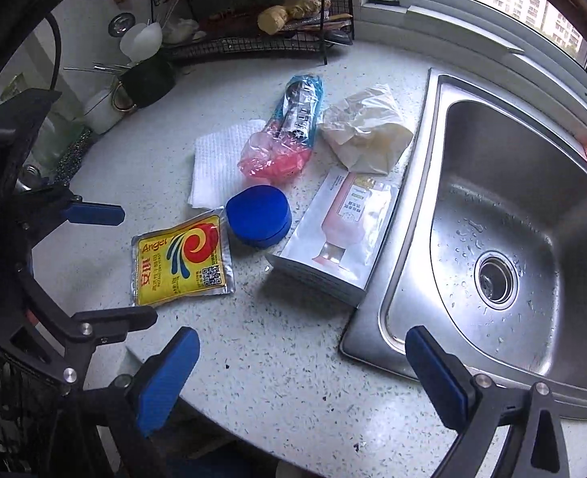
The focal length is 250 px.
Between pixel column 424, row 303 and pixel column 132, row 128, the lens is nearest to pixel column 424, row 303.
Between pixel column 293, row 319 and pixel column 318, row 137, the lens is nearest to pixel column 293, row 319.
Between pixel column 346, row 172 and pixel column 501, row 168, the lens is nearest to pixel column 346, row 172.
The actual distance between pixel column 295, row 58 and pixel column 501, row 168 is close to 38 cm.
The photo places pixel column 295, row 58 at a depth of 31 cm.
From pixel column 293, row 319 to pixel column 346, row 172 it is 12 cm.
Measured in 3D, the distance from pixel column 424, row 303 to pixel column 318, row 137 is 17 cm.
